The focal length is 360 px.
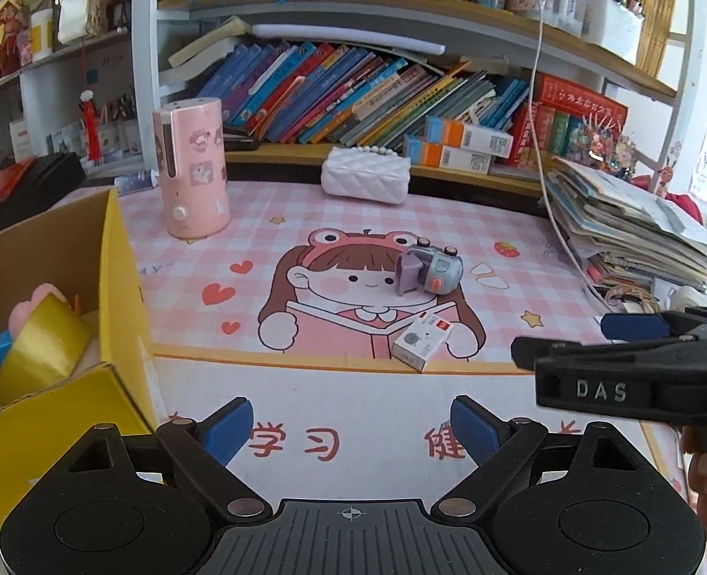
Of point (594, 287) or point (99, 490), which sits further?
point (594, 287)

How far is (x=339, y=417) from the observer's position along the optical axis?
0.791 feet

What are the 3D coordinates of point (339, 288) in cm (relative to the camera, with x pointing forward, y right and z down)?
(35.7, -1.4, 0.1)

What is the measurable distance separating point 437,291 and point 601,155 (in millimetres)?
480

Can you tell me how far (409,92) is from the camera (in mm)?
554

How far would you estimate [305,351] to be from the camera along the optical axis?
28.8 centimetres

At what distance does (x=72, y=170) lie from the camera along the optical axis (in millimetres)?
554

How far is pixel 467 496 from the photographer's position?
6.0 centimetres

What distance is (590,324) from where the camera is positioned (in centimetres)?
34.6

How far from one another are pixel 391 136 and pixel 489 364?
0.45 meters

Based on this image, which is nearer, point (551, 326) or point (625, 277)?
point (551, 326)

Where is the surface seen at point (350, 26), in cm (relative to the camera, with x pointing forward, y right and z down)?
(52.4, -0.5, -46.9)

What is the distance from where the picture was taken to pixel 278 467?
207 mm

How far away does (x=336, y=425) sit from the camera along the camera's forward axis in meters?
0.23

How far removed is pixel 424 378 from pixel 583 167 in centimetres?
45.9

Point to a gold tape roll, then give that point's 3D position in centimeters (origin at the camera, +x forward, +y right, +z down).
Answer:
(45, 346), at (15.2, -18.1, 3.0)

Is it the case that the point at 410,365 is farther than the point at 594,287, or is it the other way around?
the point at 594,287

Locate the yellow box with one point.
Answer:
(120,281)

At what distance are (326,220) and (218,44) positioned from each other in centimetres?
36.6
